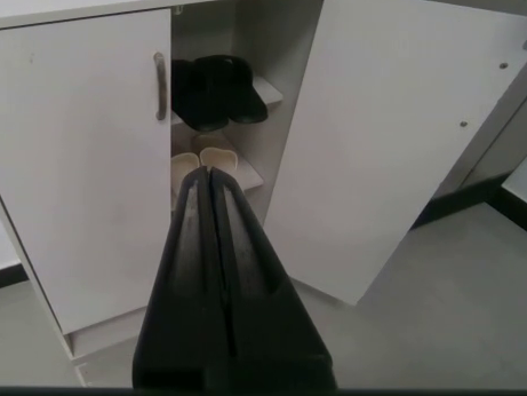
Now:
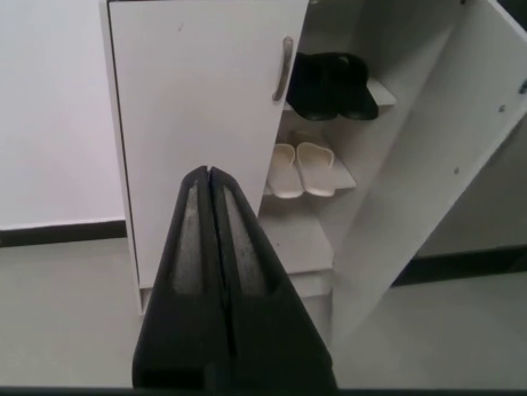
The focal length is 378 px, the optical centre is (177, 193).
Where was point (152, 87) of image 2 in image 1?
[14, 127]
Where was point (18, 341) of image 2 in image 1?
out of view
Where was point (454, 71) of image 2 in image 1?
[328, 65]
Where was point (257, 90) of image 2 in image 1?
[138, 112]
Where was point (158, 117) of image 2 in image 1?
[30, 158]
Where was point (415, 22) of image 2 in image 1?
[285, 19]
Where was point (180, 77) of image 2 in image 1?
[44, 111]
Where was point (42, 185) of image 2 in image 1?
out of view
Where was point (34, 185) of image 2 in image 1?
out of view
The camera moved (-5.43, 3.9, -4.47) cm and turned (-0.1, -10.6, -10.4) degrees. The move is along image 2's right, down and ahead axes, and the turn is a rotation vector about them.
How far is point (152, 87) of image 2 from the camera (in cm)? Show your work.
Same point in image 1: (14, 127)
Lens distortion: small
Without the rotation = (14, 127) rotated by (0.1, 10.6, 10.4) degrees = (105, 109)
Disparity in x = 105 - 152 = -47 px
Pixels from centre = 105 - 177 = -72 px
Depth = (focal length * move right - pixels from centre * move ahead) / disparity = (378 * (-5.43) - (-72) * (-4.47)) / (-47) = (-2052.54 - 321.84) / (-47) = -2374.38 / (-47) = 50.5 cm
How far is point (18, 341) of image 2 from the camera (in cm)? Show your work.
Same point in image 1: out of view, so can't triangulate
Estimated depth ~ 91.2 cm
